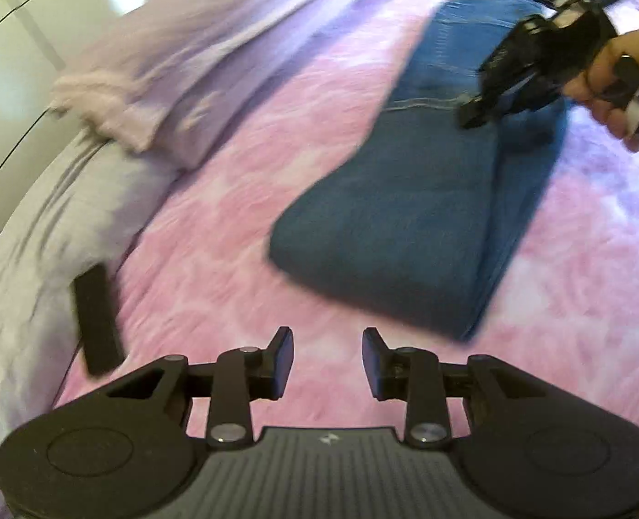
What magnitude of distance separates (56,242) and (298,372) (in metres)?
0.445

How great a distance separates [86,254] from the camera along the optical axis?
0.429m

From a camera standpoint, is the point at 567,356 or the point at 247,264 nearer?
the point at 567,356

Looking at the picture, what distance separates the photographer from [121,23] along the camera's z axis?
48.9 centimetres

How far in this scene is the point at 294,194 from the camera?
41.4cm

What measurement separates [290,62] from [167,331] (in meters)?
0.603

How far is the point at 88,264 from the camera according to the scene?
430 millimetres

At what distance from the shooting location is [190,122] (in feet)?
1.626

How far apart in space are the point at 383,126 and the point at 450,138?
96mm

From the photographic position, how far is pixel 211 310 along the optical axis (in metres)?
0.364

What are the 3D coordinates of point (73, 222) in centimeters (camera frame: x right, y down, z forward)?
(-39.5, -5.8, 44.2)

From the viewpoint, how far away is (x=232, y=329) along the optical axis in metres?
0.340

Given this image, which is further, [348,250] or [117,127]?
[117,127]

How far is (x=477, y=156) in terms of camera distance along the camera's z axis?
0.322 m

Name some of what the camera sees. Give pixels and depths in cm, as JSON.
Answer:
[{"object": "fuzzy pink blanket", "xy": [226, 215], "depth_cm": 44.6}]

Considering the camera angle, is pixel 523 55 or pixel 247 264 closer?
pixel 523 55

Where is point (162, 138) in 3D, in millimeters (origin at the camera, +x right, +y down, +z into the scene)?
(-246, -188, 471)

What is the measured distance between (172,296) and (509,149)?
428mm
